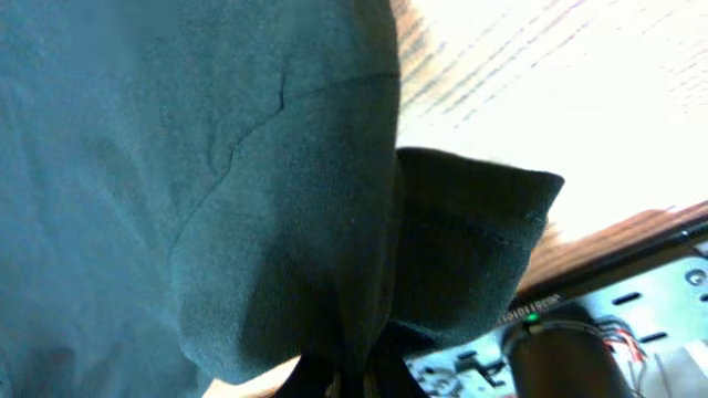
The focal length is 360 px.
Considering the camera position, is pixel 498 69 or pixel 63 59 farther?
pixel 63 59

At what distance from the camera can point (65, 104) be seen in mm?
231

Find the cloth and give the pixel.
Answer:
(277, 199)

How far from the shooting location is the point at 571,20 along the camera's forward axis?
6.96 inches

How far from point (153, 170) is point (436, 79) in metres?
0.18

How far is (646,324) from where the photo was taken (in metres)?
0.24

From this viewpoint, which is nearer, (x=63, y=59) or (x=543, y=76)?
(x=543, y=76)

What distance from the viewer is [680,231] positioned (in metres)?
0.22

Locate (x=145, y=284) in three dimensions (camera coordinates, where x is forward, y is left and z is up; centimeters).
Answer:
(27.3, 15.7, -6.7)

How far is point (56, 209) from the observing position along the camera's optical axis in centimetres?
27.0

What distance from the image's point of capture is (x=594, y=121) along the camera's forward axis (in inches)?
7.79

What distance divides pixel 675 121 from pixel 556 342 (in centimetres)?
14.2

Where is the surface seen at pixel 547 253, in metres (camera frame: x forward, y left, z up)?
(0.241, -0.133, -0.038)

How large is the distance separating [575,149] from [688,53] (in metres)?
0.06

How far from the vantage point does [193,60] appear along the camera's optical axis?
19.9 cm

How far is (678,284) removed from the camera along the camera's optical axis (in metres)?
0.23

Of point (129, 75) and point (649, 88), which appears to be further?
point (129, 75)

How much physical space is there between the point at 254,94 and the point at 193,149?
0.06 metres
